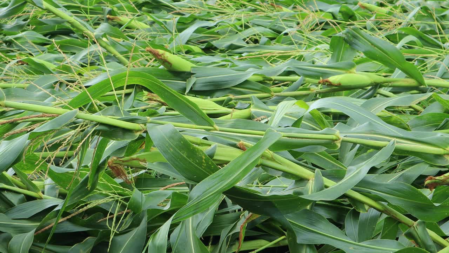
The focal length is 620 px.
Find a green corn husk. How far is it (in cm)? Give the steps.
Position in the image: (354, 80)
Opposite edges: (319, 82), (386, 79)
Span in pixels = √((386 − 319)² + (82 − 79)²) = 67 px
Physical span ≈ 23.8 cm
Depth = focal length × physical span / span in pixels = 620 × 23.8 / 67 = 220.2 cm
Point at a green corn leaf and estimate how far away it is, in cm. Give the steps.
Position in the image: (147, 84)
Opposite edges: (73, 97), (211, 119)
Span in pixels = √((211 − 73)² + (119 − 97)²) = 140 px
Physical span ≈ 39.3 cm
Depth = focal length × physical span / span in pixels = 620 × 39.3 / 140 = 174.0 cm
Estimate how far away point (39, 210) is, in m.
1.870
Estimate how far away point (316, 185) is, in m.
1.682
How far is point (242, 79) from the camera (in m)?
2.216
